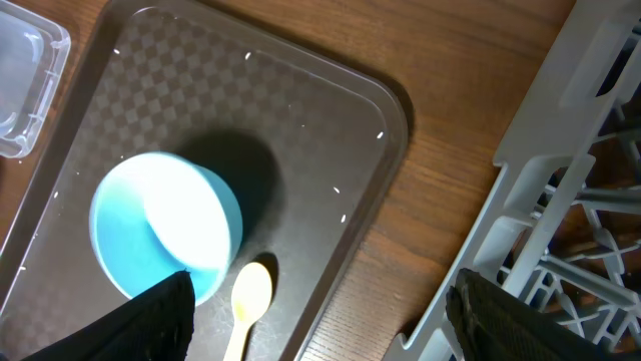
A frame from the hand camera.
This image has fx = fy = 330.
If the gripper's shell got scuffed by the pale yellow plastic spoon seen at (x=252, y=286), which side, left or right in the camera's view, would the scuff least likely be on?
right
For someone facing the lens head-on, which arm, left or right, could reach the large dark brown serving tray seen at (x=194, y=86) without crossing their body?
right
